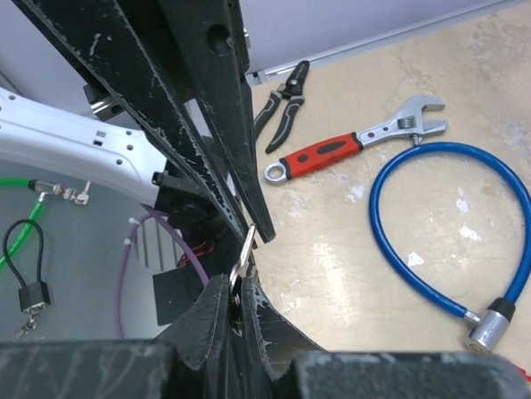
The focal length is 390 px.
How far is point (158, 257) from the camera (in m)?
0.505
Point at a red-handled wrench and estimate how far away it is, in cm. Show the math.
Pixel: (328, 151)
Edges: (276, 184), (444, 106)
Size in the image = √((444 − 276)² + (184 − 106)²) = 185 px
Physical size ≈ 25.0 cm
Distance from the camera = focal length × physical size ÷ size in the image = 390 × 25.0 ÷ 185 = 52.7 cm
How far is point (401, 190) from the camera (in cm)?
48.3
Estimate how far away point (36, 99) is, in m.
0.627
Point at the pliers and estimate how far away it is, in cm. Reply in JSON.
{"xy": [288, 91], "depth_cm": 58.2}
